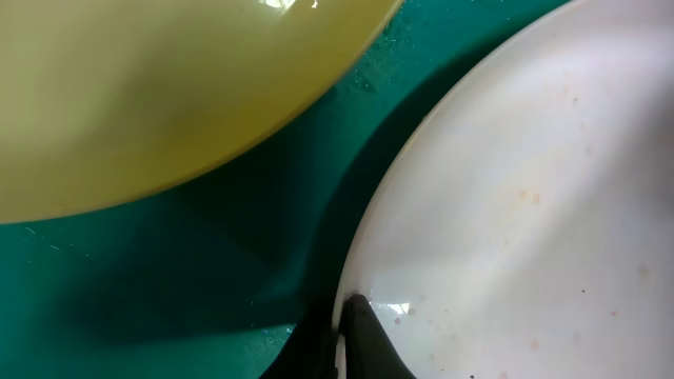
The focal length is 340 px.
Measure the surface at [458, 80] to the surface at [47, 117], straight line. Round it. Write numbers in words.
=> Four inches.
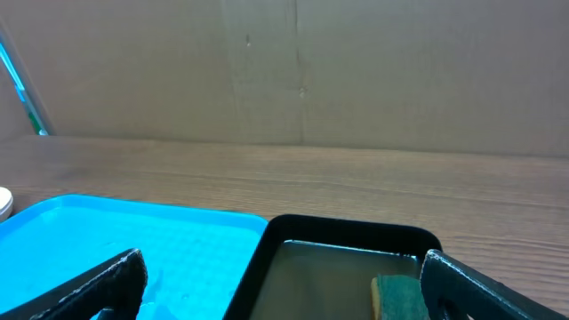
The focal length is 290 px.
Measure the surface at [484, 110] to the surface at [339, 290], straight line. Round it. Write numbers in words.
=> Eighteen inches.
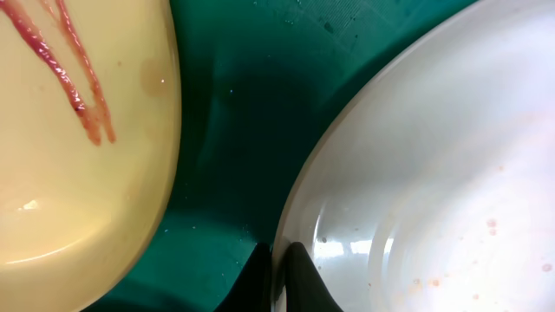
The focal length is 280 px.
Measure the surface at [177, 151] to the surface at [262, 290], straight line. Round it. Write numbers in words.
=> Two inches.
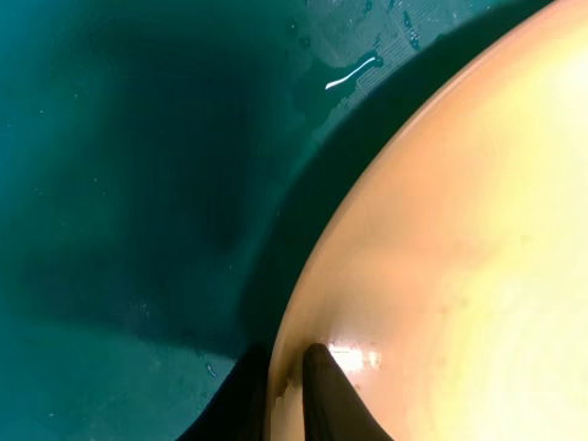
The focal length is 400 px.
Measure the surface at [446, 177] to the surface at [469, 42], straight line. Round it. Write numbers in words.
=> One inch.
